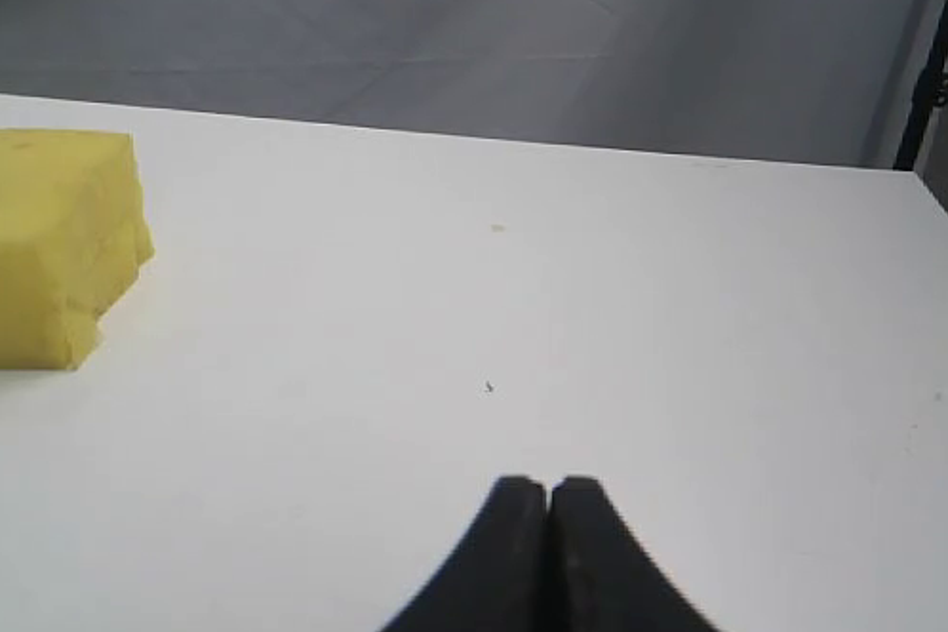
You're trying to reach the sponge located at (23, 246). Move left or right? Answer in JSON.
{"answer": "left"}
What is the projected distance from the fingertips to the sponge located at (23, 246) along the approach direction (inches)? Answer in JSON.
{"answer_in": 10.7}
